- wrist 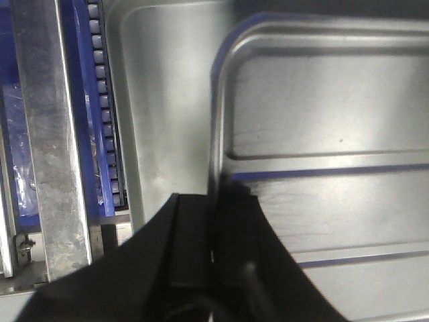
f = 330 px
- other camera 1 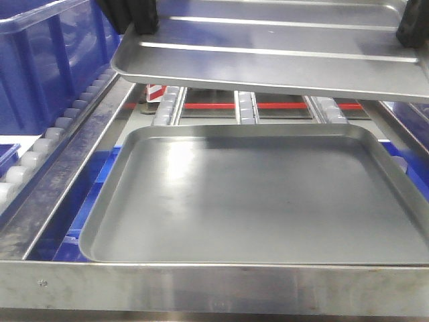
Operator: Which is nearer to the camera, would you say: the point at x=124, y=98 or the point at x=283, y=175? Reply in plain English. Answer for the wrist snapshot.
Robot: It looks like the point at x=283, y=175 is nearer.
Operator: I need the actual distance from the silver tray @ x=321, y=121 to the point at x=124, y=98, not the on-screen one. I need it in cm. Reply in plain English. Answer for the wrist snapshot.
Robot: Estimated: 19.3 centimeters.
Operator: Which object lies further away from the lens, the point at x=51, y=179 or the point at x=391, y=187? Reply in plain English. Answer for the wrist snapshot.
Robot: The point at x=51, y=179, I'd say.
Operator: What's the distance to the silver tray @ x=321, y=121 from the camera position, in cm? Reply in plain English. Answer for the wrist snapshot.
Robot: I'd say 11.5 centimeters.
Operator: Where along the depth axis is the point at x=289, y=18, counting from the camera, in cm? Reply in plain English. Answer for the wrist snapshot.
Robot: It's about 9.6 centimeters away.
